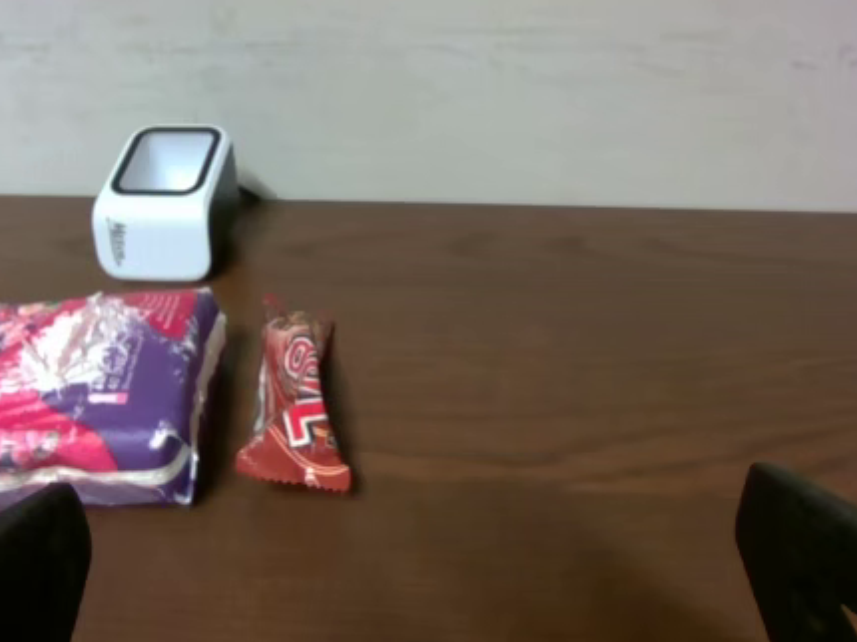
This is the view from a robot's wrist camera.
Should the hand be moved left or right to match up with the white barcode scanner at (168, 200)?
left

how far forward along the gripper's pointing direction is the white barcode scanner at (168, 200) relative to the finger tips
374 mm

